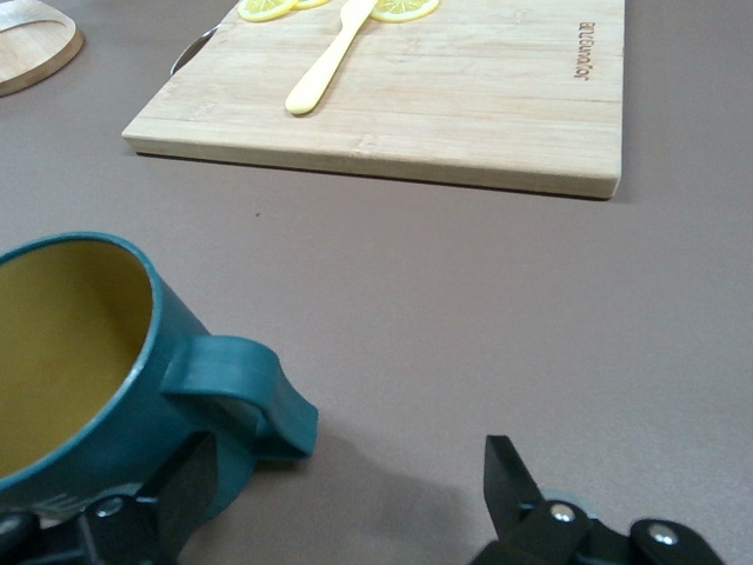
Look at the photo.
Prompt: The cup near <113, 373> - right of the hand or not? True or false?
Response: False.

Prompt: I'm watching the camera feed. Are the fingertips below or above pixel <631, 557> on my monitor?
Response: The fingertips appear above pixel <631, 557> in the frame.

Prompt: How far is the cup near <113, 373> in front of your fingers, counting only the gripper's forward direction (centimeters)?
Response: The cup near <113, 373> is 1.2 centimeters ahead.

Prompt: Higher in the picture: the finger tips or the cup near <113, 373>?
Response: The cup near <113, 373> is higher in the picture.

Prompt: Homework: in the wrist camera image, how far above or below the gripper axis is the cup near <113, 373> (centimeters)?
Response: Offset is 2.8 centimeters up.

